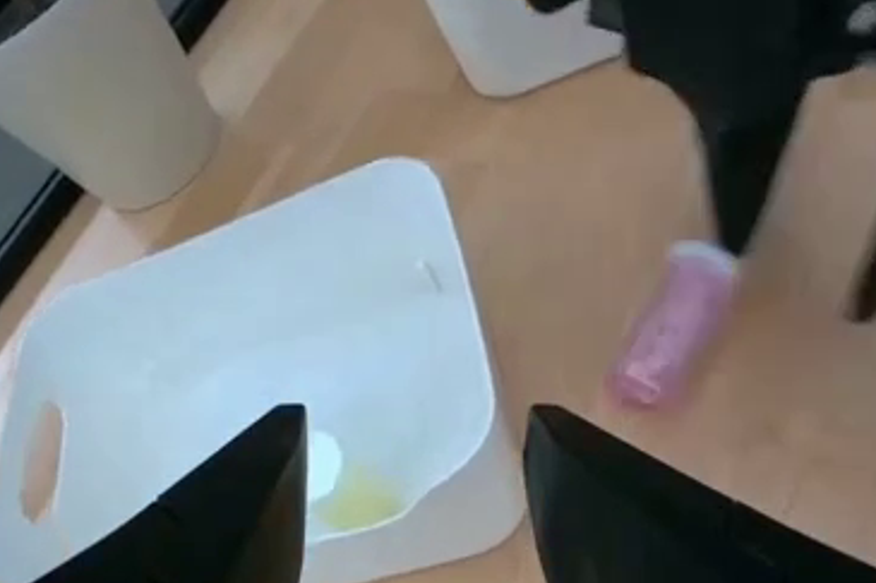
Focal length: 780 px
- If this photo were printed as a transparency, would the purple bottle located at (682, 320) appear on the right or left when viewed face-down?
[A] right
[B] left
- [B] left
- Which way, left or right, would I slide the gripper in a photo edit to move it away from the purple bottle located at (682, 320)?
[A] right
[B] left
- [B] left
